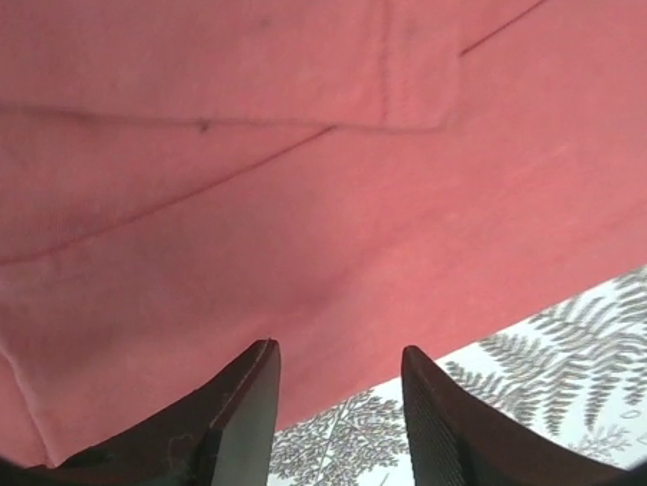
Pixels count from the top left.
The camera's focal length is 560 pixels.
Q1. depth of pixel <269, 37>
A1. That's 14.8 cm.

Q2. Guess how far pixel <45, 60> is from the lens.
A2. Depth: 14.0 cm.

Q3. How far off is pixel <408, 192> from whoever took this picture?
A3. Depth: 17.4 cm.

